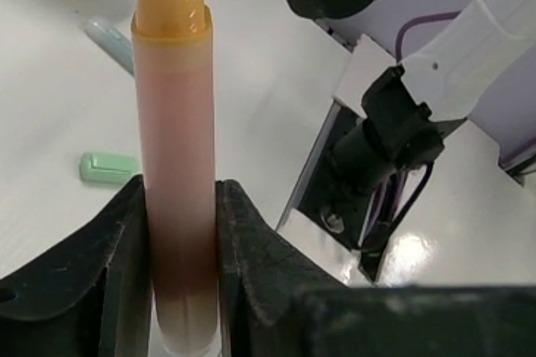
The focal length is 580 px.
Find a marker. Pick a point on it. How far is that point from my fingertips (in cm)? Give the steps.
Where the fingertips would meet: pixel (185, 188), depth ≈ 14.9 cm
Marker: pixel (172, 33), depth ≈ 10.0 cm
Forward = object depth - fingertip depth = 10.0 - 14.9 = -4.9 cm
Right of the fingertips ≈ 0.0 cm
Down from the fingertips ≈ -3.2 cm
Straight-line distance = sqrt(forward^2 + right^2 + down^2) = sqrt((-4.9)^2 + 0.0^2 + (-3.2)^2) = 5.9 cm
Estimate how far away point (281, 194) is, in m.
0.570
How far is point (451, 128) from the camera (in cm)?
53.9
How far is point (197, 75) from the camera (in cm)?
10.5
